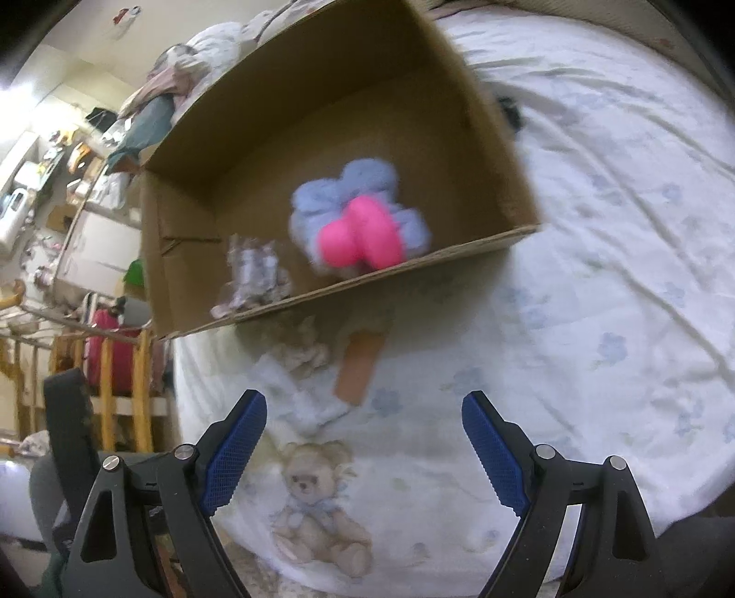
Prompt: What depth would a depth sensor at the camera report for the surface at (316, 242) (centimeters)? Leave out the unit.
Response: 17.6

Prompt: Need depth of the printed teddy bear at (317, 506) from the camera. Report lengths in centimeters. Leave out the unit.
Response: 19.1

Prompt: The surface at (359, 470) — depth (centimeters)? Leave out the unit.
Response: 18.7

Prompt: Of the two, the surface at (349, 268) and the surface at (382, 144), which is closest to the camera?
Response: surface at (349, 268)

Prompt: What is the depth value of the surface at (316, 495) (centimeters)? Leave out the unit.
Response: 19.4

